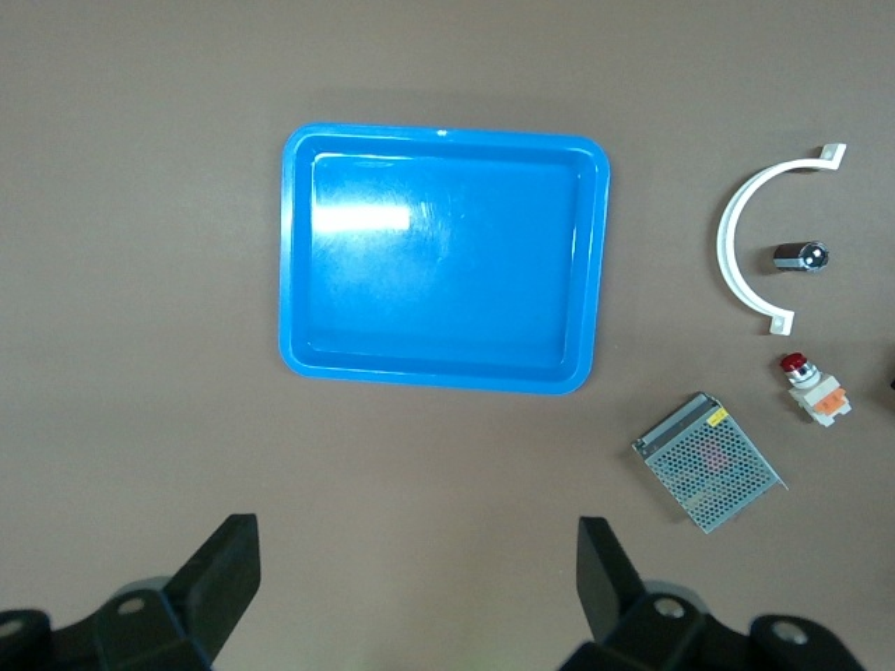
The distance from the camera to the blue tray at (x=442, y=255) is 58.4 cm.
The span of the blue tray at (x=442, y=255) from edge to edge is 33.1 cm.
